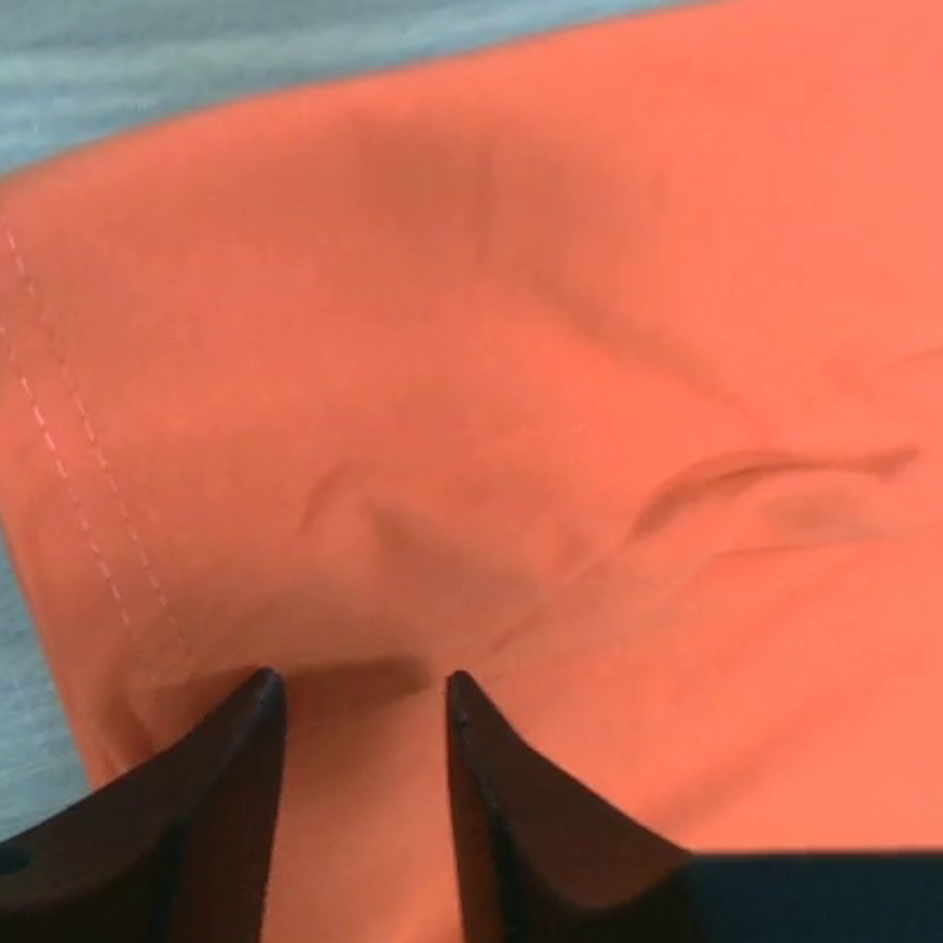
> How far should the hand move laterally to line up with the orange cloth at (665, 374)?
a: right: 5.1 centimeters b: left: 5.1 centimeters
a: right: 5.1 centimeters
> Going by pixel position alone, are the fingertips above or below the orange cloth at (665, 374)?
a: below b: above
a: below
